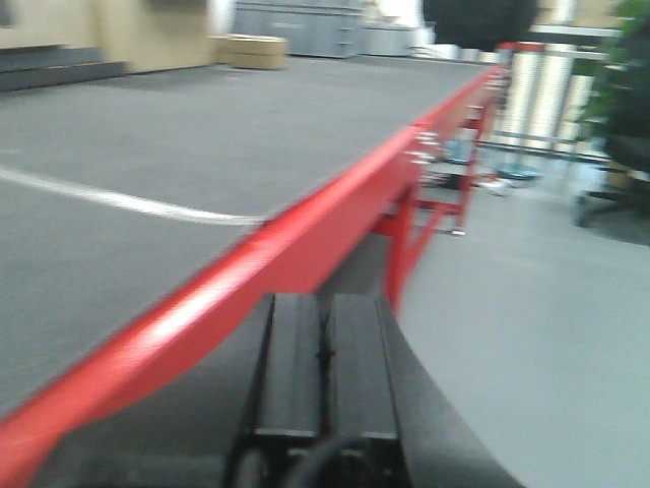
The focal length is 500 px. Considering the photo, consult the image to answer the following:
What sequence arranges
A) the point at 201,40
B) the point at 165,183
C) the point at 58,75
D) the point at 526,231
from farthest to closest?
the point at 526,231 > the point at 201,40 > the point at 58,75 > the point at 165,183

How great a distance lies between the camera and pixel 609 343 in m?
1.598

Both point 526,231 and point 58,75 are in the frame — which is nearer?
point 58,75

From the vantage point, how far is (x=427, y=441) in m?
0.072

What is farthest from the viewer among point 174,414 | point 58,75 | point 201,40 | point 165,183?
point 201,40

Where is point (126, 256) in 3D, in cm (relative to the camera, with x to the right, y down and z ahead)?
(-16.3, 3.2, 43.3)

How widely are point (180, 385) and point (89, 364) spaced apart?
261 mm

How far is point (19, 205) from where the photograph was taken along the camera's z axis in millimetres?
534

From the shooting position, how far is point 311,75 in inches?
64.66

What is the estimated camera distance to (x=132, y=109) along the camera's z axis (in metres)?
1.039

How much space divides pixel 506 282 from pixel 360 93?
1042 millimetres

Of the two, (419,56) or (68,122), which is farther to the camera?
(419,56)

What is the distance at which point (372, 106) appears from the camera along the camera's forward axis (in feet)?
3.821

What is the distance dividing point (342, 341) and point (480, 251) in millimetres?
2212

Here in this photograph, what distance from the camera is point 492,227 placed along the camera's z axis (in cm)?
243.0

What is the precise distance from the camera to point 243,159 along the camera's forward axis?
2.413ft

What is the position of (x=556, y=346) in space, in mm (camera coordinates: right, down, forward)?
(756, 397, 1579)

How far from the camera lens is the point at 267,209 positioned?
54.3cm

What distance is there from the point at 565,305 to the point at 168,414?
1.972m

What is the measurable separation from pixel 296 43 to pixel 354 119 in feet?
4.607

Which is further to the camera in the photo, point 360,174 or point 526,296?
point 526,296

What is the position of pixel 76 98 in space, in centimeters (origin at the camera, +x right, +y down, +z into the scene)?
(-53.9, -27.5, 113.9)

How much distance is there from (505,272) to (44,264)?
1.883 metres
